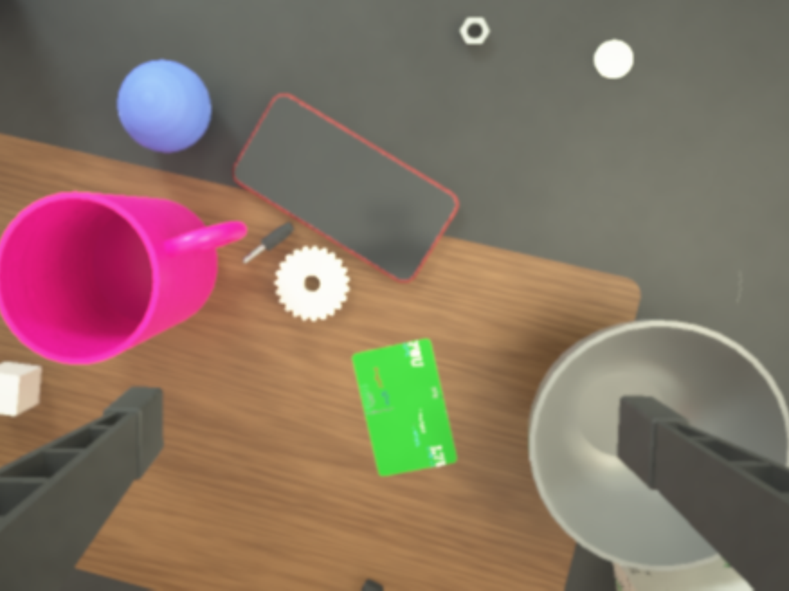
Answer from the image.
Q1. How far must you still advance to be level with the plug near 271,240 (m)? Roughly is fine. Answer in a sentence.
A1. The plug near 271,240 lies ahead of the gripper tips, along the gripper axis, by 0.27 meters.

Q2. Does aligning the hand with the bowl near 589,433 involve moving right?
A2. yes

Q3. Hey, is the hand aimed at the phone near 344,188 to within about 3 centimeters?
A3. no

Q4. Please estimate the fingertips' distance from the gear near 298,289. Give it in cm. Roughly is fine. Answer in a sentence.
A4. The gear near 298,289 sits 27 centimeters from the gripper's fingertips.

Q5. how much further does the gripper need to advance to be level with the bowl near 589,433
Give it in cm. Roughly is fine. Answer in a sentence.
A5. Counting only the direction the gripper points, the bowl near 589,433 is ahead of the jaw tips by 26 centimeters.

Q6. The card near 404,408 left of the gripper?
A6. no

